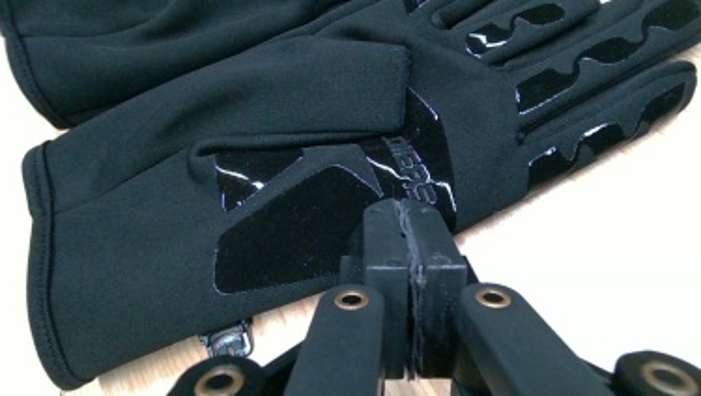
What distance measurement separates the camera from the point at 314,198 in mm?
124

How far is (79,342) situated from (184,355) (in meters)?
0.027

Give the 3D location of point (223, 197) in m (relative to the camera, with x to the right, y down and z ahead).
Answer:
(-0.040, 0.000, 0.129)

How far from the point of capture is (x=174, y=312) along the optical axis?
11.1 centimetres

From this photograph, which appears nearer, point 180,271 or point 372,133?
point 180,271

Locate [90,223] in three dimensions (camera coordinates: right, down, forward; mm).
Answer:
(-83, 8, 131)

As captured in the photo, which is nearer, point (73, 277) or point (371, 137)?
point (73, 277)

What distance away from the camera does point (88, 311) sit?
11.2cm

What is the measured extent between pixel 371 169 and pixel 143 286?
7.4 centimetres

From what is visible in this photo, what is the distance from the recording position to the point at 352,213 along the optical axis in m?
0.121

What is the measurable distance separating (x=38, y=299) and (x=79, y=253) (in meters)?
0.016

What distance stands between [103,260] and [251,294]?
47 mm

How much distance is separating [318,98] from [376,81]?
0.072 ft

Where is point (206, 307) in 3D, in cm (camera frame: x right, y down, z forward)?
(-3.9, 3.0, 11.1)

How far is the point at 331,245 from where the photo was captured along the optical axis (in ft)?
0.389

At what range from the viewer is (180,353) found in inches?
4.59

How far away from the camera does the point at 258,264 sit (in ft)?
0.380

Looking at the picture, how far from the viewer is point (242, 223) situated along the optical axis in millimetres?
122

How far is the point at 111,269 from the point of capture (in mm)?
119

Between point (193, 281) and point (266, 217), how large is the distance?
2.7 cm

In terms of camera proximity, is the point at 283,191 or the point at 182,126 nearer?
the point at 283,191
